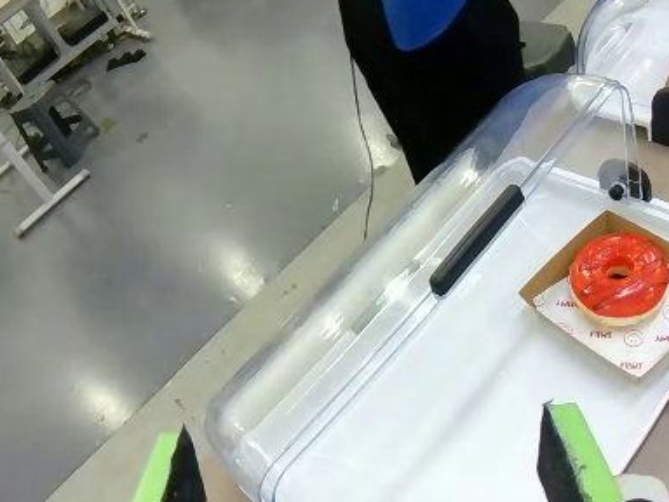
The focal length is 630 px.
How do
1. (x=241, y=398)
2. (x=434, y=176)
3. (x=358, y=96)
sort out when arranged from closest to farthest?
(x=241, y=398) < (x=434, y=176) < (x=358, y=96)

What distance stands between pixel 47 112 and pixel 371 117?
1.917 metres

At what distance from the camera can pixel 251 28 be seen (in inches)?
142.27

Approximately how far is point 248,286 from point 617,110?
1.723 meters

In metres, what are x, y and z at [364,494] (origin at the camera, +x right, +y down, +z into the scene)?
(0.025, 0.206, 0.507)

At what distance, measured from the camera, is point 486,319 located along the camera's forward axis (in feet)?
1.896

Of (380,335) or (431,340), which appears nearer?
(380,335)

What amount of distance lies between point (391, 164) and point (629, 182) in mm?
1744

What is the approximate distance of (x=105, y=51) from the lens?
4.392 metres

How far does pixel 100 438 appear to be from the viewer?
1.873m

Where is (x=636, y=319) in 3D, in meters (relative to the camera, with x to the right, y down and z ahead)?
(0.259, 0.060, 0.497)

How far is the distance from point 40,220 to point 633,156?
119.19 inches

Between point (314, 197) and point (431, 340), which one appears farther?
point (314, 197)

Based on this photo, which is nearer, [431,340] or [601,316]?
[601,316]

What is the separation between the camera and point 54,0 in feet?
15.063

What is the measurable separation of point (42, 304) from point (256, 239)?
3.355 feet

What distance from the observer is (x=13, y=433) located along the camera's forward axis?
2028 millimetres

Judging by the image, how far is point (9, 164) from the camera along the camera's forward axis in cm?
364.0

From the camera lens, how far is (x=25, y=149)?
366.9 cm

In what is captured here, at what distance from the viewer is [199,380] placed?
6.128 ft

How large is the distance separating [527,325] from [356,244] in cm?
150.4

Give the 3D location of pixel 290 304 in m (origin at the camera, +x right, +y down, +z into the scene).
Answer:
(-0.140, 0.167, 1.968)

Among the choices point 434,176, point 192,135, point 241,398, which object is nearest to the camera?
point 241,398
